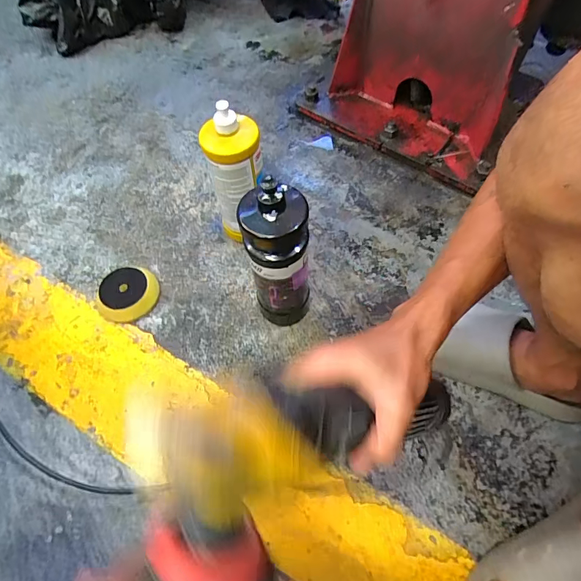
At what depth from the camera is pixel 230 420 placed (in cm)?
24.1

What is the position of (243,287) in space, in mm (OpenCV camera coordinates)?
(-79, -5, 670)

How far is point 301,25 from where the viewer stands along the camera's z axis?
3.306 ft

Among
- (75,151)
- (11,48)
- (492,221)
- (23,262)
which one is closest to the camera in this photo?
(492,221)

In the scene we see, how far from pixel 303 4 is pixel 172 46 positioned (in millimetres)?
339

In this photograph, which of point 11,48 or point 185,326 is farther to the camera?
point 11,48

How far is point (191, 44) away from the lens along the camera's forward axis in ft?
3.173

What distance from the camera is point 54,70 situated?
973 millimetres

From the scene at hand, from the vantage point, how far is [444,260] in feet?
1.210

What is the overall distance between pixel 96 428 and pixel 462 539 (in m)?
0.503

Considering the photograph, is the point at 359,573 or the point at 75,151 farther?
the point at 75,151

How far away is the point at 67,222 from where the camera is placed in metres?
0.750

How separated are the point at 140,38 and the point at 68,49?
172 millimetres

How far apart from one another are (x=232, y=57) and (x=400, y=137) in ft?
1.528

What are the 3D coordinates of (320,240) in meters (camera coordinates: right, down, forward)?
(0.053, -0.089, 0.713)

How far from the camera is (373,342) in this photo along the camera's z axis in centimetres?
33.0

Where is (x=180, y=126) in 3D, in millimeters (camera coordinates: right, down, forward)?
(-234, -350, 862)

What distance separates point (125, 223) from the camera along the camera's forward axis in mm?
743

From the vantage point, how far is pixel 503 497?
0.513m

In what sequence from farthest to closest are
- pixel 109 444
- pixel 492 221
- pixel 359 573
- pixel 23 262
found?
1. pixel 23 262
2. pixel 109 444
3. pixel 359 573
4. pixel 492 221

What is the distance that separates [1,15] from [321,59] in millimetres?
914

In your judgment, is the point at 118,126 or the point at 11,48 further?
the point at 11,48

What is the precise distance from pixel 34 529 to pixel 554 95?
68.4 cm
